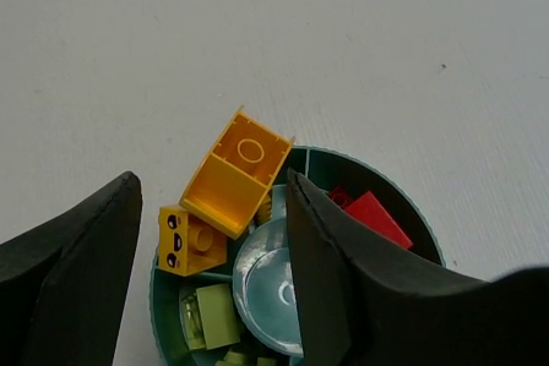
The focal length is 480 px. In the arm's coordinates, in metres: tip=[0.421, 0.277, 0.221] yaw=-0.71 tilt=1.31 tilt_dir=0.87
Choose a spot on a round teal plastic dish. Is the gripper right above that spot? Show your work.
Round teal plastic dish: pixel (329, 169)
Spot straight below the gripper: (223, 232)
Error right in the image ~ 0.054 m
Error up in the image ~ 0.044 m
Image right, in the arm's axes = (cos(yaw), sin(yaw)) = (cos(-0.71), sin(-0.71)) = (0.758, -0.652)
Image up, in the arm's axes = (-sin(yaw), cos(yaw)) = (0.652, 0.758)
Move = error right * image right + error up * image up = 0.054 * (0.758, -0.652) + 0.044 * (0.652, 0.758) = (0.070, -0.002) m
New position = tip + move = (0.421, 0.277) + (0.070, -0.002) = (0.491, 0.275) m
Length of the move = sqrt(0.070**2 + (-0.002)**2) = 0.070 m
Lined up (within 0.02 m)? 0.070 >= 0.02, so no
